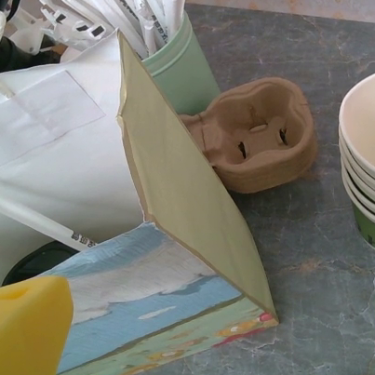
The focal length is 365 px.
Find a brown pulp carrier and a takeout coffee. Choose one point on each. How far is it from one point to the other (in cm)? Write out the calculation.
Brown pulp carrier: at (253, 136), depth ≈ 39.9 cm
Takeout coffee: at (35, 262), depth ≈ 28.9 cm
Offset across the image ≈ 21.2 cm
Depth offset = 39.9 - 28.9 = 11.0 cm
Total distance = √(offset across the image² + depth offset²) = √(21.2² + 11.0²) = 23.9 cm
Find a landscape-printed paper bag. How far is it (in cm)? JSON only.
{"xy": [182, 214], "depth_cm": 16.9}
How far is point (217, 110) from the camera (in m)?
0.386
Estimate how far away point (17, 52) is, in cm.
30.1
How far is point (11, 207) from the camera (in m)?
0.256
